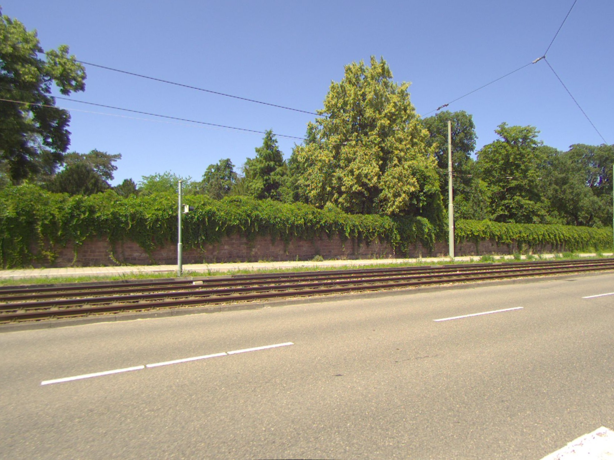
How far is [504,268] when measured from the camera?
62.3ft

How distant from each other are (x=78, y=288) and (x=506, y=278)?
1397 centimetres

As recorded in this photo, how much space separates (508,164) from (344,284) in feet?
125

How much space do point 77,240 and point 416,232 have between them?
73.5ft

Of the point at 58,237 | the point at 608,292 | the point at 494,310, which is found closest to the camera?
the point at 494,310

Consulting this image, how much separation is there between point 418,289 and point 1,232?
16443 mm

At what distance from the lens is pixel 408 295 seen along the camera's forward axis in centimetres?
991

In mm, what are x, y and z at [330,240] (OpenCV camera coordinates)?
(1570, 650, 24837)

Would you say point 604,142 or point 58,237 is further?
point 604,142

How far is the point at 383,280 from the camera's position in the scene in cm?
1397

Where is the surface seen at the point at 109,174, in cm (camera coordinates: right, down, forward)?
(-3786, -1031, 7192)

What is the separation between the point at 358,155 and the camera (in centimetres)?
2733

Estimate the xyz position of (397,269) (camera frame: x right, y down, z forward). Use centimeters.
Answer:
(410, 171, 1716)

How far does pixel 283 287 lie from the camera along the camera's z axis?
1182 centimetres

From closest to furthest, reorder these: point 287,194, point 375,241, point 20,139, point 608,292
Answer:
point 608,292
point 20,139
point 375,241
point 287,194

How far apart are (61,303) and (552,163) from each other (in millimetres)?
62348

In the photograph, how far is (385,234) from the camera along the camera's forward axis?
27348mm

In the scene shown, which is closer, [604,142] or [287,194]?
[287,194]

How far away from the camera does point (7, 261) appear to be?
1552 centimetres

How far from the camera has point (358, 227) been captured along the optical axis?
25.8 metres

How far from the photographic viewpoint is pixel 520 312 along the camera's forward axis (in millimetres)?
7478

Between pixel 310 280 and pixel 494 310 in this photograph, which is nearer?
pixel 494 310

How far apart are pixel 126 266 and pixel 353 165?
16835mm
